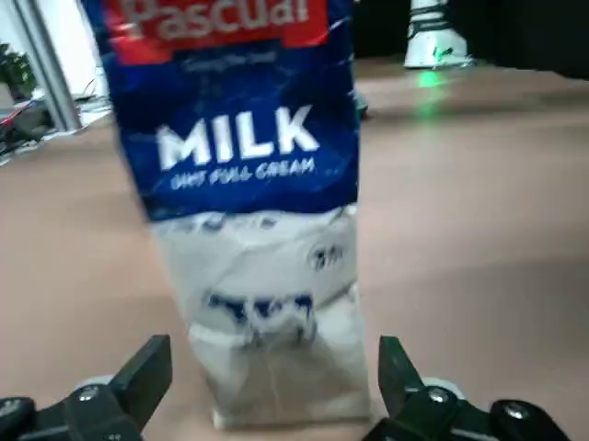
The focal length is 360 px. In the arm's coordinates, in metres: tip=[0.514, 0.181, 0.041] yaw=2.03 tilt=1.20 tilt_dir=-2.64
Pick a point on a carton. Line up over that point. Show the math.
Carton: at (248, 211)
Where the gripper would land: (277, 341)
Offset right in the image ≈ 0.000 m
Offset up in the image ≈ -0.003 m
Image right, in the arm's axes = (cos(yaw), sin(yaw)) = (cos(2.03), sin(2.03)) = (-0.443, 0.896)
Image up, in the arm's axes = (-sin(yaw), cos(yaw)) = (-0.896, -0.443)
Move = offset right * image right + offset up * image up = 0.000 * (-0.443, 0.896) + (-0.003) * (-0.896, -0.443) = (0.003, 0.001) m
New position = tip + move = (0.514, 0.181) + (0.003, 0.001) = (0.517, 0.182) m
Distance to move = sqrt(0.003^2 + 0.001^2) = 0.003 m
Already lined up (within 0.02 m)? 0.003 < 0.02, so yes
